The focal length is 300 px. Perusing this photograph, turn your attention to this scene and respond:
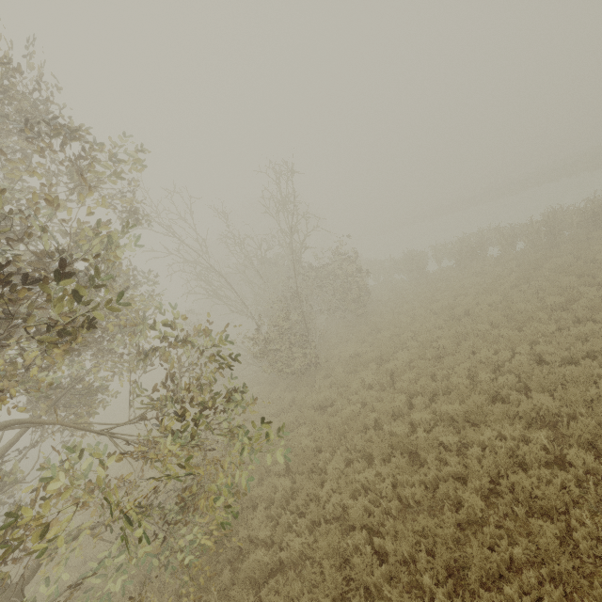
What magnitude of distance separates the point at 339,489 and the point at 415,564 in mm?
2293

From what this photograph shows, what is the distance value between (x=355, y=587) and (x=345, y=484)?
215cm

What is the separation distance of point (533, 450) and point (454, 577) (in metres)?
2.99

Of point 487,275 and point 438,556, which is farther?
point 487,275

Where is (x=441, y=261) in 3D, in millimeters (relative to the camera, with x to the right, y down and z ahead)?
(10599, -2942, 22688)

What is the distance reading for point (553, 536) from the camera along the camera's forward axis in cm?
488

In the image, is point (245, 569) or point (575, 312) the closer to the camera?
point (245, 569)

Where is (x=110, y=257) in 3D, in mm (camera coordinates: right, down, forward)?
(-2986, -686, 4719)

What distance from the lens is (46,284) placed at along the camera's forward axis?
8.97ft

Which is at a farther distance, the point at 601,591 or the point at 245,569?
the point at 245,569

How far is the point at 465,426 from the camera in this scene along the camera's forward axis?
26.7ft

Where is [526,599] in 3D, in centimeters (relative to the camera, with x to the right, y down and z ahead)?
(334, 442, 446)

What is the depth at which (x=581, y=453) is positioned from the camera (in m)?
5.86

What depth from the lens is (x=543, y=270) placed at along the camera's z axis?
46.3 feet

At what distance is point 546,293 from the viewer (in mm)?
11930

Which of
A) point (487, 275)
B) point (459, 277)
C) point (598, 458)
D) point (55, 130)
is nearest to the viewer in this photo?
point (55, 130)

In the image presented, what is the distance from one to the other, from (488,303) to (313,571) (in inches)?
488

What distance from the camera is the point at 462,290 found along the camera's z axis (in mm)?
15695

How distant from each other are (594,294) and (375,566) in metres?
11.5

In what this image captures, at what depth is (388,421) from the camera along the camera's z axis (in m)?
9.43

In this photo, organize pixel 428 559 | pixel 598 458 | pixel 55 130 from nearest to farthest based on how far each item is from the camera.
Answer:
pixel 55 130, pixel 428 559, pixel 598 458

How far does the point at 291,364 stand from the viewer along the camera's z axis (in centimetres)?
1426
